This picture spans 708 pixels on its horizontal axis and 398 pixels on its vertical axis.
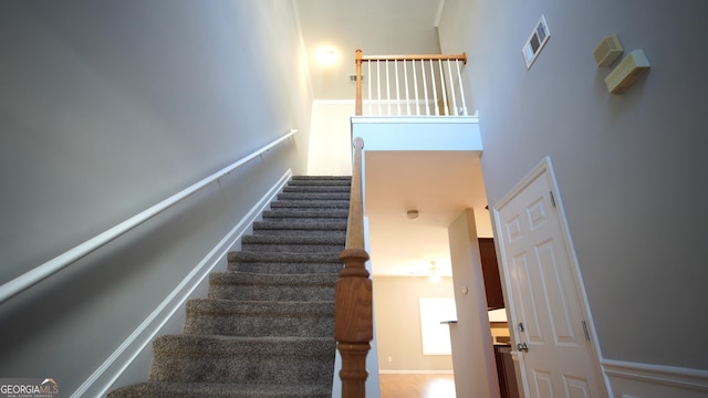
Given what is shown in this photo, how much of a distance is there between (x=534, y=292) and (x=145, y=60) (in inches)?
99.6

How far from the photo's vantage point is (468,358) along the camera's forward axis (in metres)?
3.88

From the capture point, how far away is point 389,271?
806 cm

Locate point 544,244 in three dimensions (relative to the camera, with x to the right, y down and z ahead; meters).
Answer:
(1.17, 0.28, 1.96)

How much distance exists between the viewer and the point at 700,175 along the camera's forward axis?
3.43 ft

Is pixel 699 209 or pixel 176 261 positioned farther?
pixel 176 261

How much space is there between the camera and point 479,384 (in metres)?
3.48

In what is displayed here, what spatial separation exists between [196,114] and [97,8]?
2.41ft

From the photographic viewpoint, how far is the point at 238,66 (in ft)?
8.33

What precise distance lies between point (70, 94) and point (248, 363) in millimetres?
1267

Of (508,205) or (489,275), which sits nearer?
(508,205)

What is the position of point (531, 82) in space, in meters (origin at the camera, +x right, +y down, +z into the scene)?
(1.15, -0.75, 2.07)

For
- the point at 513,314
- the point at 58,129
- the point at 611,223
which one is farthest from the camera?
the point at 513,314

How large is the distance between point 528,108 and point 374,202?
2099 mm

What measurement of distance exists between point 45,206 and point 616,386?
2295mm

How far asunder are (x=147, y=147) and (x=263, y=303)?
97 cm

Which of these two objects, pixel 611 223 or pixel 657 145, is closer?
pixel 657 145

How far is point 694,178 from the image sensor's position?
1.07 meters

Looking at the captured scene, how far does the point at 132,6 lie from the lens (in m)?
1.35

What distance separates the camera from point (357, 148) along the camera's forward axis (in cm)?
220

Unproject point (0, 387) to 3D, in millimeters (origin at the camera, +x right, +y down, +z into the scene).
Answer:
(-953, 509, 864)

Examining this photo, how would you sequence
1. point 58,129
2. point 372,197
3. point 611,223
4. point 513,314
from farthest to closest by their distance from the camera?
point 372,197
point 513,314
point 611,223
point 58,129

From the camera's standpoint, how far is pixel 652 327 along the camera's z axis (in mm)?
1225
